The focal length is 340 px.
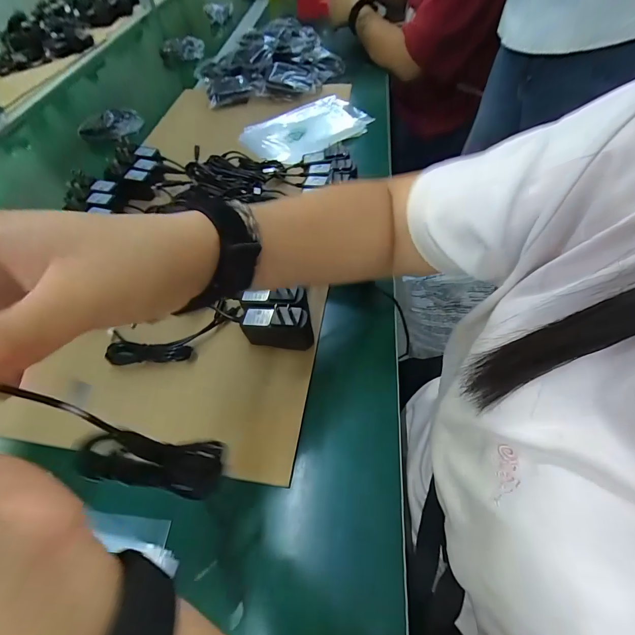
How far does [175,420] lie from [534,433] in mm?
287

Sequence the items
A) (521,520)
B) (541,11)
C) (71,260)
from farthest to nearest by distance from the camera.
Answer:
(541,11) > (521,520) > (71,260)

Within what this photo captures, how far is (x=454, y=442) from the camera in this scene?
0.26m

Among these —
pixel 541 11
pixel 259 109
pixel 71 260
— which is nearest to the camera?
pixel 71 260

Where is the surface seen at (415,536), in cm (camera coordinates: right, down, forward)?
(9.5, 21.2, 32.7)

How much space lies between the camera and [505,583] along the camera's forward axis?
175 mm

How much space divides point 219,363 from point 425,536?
269 mm

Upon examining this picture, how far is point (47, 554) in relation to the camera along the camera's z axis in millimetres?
96

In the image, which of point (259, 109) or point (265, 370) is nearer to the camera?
point (265, 370)

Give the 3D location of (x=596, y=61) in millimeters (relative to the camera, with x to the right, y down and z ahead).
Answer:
(352, -324, 427)

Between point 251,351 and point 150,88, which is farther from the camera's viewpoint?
point 150,88

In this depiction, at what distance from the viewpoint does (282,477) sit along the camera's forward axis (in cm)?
30.5

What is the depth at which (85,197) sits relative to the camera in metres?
0.50

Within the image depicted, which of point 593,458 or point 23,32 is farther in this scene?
point 23,32

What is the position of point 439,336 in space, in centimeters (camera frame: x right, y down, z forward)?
(27.0, 4.2, 74.8)

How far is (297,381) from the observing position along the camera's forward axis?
1.142 ft

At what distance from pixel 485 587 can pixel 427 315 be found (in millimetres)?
568

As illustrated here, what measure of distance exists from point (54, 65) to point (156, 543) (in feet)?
4.64

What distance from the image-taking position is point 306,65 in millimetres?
773

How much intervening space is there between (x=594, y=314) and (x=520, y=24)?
1.656ft

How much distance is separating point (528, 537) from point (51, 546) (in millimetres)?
200

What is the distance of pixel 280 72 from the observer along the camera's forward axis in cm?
69.5

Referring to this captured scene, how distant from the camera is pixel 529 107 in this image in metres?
0.52
